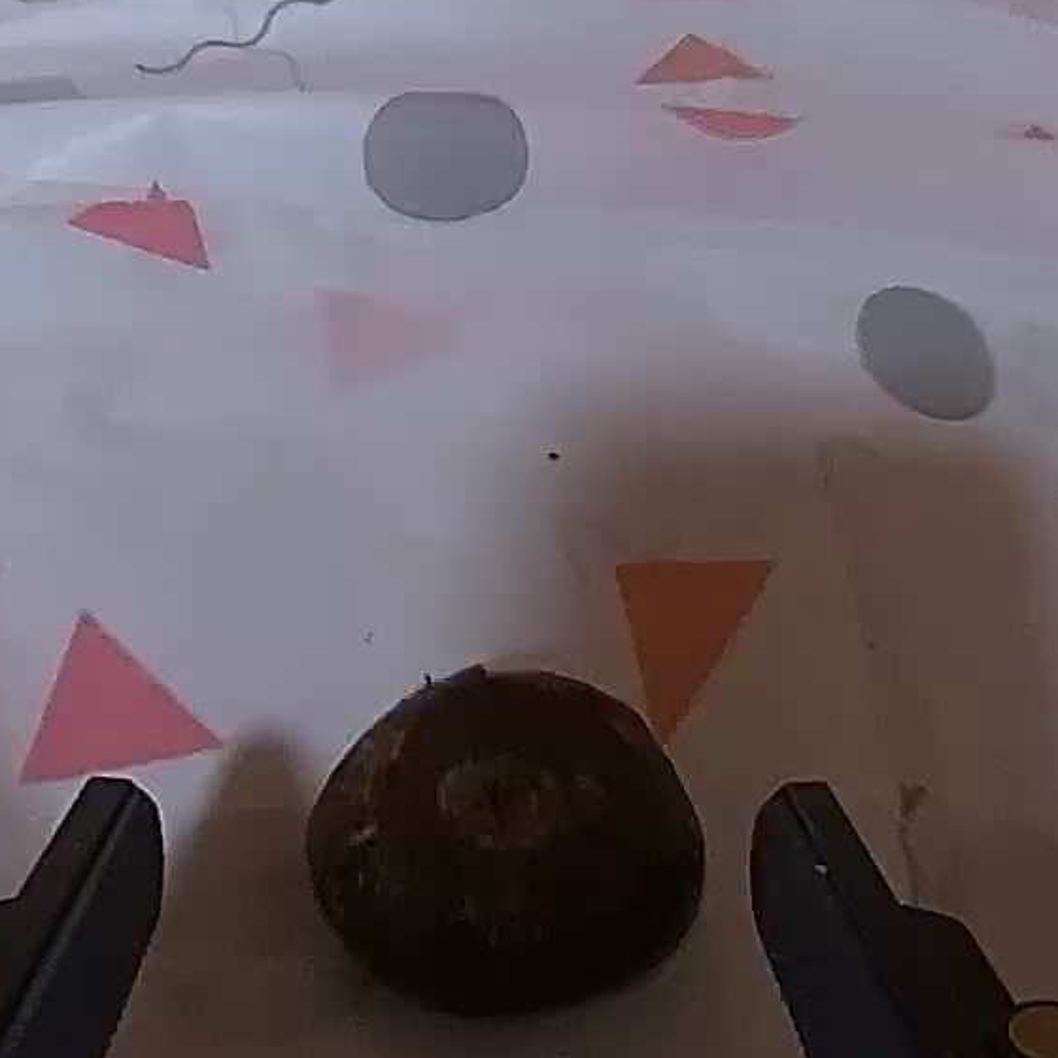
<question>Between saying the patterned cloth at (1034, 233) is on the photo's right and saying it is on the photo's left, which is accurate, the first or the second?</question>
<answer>the first</answer>
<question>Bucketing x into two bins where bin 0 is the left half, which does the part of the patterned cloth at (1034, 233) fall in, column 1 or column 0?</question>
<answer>column 1</answer>
